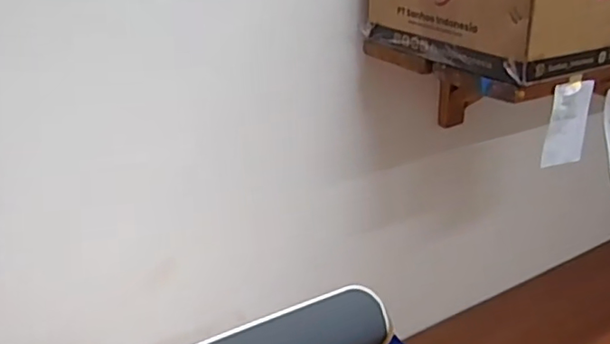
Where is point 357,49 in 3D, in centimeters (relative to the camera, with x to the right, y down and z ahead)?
(8.4, -19.4, 89.8)

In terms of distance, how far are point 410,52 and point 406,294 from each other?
60.4cm

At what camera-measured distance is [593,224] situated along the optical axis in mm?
1493

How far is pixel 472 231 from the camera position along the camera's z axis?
4.178ft

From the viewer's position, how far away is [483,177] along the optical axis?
1230 mm

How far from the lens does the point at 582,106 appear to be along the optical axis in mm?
699

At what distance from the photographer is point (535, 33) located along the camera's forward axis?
605mm

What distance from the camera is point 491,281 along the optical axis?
132.8 centimetres

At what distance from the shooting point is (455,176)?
1.202m

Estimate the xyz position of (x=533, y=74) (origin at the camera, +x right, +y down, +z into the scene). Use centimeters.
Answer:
(25.7, -11.0, 62.9)

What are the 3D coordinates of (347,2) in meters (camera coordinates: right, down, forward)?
(0.066, -0.259, 0.867)

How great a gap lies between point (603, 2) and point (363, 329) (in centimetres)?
47.2

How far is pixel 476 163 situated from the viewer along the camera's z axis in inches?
47.65

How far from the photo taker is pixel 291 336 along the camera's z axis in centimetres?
46.1

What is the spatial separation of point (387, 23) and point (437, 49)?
10.6cm

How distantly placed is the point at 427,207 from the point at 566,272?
50.1cm
